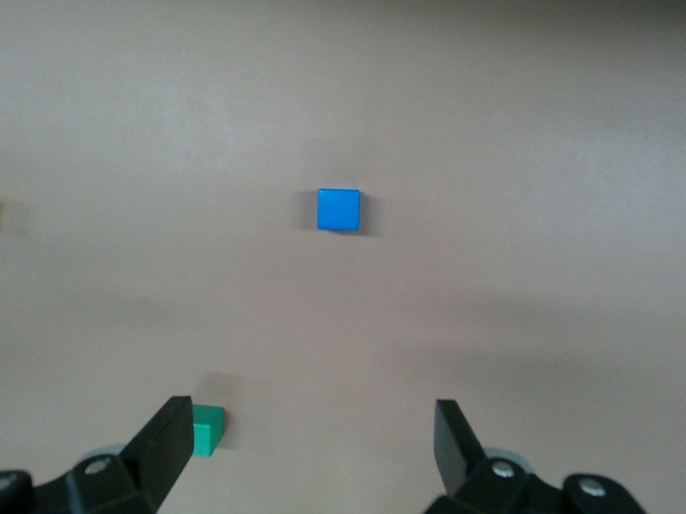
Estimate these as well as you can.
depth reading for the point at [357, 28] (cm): 51.3
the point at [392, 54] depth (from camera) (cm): 51.5
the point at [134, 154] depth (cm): 55.2
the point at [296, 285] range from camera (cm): 56.8
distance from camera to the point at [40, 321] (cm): 59.7
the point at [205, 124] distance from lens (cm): 54.1
